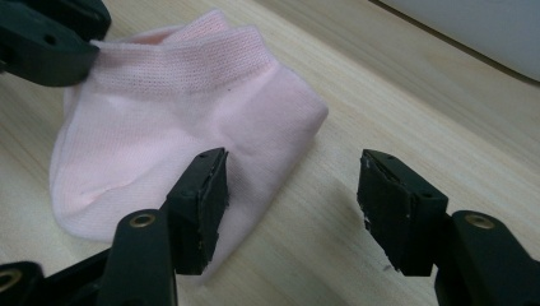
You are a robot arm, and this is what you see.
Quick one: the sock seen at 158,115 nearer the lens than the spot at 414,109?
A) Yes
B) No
A
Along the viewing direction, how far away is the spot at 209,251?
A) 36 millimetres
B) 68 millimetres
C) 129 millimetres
B
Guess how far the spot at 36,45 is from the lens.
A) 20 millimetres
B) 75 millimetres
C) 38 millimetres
B
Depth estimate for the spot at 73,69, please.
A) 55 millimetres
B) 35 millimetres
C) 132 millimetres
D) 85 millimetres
D
